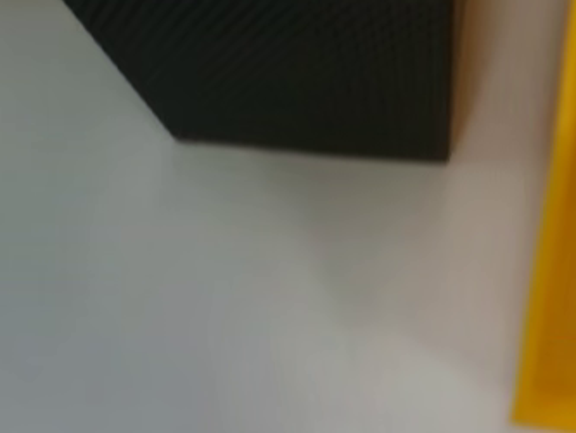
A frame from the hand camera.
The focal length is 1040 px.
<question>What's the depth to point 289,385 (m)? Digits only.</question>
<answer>0.251</answer>
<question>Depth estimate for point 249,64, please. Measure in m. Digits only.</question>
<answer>0.208</answer>
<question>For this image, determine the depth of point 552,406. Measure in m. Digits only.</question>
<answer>0.183</answer>
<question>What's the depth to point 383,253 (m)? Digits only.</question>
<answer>0.256</answer>
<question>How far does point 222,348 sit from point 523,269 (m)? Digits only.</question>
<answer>0.074</answer>
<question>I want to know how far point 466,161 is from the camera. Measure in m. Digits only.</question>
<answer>0.259</answer>
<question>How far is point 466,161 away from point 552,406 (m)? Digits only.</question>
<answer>0.088</answer>
